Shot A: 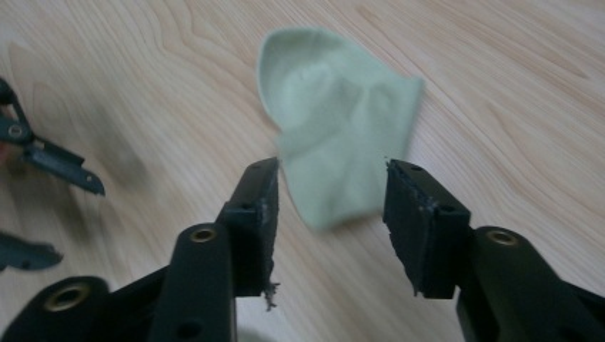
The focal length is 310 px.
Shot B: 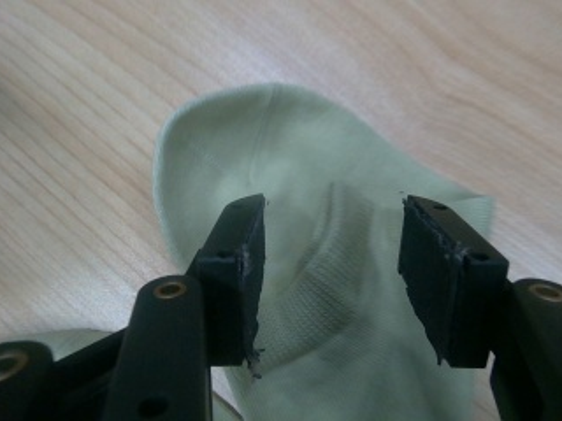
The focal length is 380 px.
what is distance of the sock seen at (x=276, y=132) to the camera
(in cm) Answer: 12.1 centimeters
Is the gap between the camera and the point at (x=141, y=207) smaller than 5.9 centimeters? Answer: no
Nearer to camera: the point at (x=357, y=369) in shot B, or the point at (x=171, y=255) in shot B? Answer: the point at (x=357, y=369) in shot B
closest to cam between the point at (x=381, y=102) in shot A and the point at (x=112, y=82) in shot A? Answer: the point at (x=381, y=102) in shot A
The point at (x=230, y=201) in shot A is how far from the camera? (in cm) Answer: 7.7 centimeters
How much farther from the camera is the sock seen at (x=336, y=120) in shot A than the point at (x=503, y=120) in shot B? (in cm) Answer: 4.9 centimeters
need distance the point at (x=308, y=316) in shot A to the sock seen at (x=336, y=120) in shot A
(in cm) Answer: 11.0 centimeters
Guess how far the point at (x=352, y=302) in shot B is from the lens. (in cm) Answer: 10.2 centimeters
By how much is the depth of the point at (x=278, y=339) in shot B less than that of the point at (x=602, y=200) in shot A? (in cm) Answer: 6.4 centimeters
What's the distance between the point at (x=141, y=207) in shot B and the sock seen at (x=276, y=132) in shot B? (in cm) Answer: 5.4 centimeters
